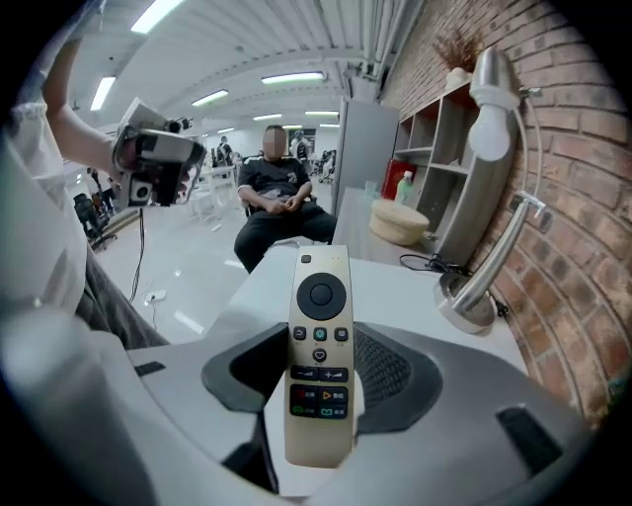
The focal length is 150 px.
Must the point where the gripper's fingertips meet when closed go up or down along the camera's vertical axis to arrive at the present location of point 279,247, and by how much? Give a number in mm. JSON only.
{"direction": "up", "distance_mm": 62}

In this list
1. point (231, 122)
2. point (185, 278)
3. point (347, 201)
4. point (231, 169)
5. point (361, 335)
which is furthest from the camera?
point (231, 122)

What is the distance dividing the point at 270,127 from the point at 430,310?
137.4 cm

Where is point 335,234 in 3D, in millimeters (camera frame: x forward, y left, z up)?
(494, -48, 55)

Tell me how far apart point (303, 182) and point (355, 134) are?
709mm

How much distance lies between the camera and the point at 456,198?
44.9 centimetres

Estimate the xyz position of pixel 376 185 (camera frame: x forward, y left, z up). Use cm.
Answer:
(95.8, -38.8, 45.8)

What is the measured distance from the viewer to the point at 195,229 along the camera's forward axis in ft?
6.11

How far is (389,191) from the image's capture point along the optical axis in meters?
0.94

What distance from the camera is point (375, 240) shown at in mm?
479

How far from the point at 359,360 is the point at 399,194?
0.70m

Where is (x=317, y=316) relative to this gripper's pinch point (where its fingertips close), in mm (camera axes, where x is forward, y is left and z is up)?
(-9, -5, 8)

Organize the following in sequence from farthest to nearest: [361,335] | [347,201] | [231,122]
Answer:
[231,122] > [347,201] > [361,335]

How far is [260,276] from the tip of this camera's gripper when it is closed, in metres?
0.21

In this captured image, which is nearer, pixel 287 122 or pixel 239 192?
pixel 239 192

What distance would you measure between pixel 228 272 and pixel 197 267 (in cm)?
38.1

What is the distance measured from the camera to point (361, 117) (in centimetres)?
107.8

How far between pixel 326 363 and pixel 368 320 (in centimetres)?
16.3

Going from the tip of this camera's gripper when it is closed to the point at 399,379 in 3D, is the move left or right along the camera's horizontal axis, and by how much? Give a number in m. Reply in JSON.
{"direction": "right", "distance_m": 0.042}

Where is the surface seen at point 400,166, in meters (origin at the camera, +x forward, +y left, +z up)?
(0.848, -0.527, 0.561)

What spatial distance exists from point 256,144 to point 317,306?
18.637ft

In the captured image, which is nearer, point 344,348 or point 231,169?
point 344,348

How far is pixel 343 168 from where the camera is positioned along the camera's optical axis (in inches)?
54.22

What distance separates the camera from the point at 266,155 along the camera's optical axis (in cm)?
101.5

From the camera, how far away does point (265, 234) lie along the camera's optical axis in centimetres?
87.7

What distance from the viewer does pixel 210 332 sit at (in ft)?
0.59

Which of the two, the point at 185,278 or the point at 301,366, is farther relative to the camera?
the point at 185,278
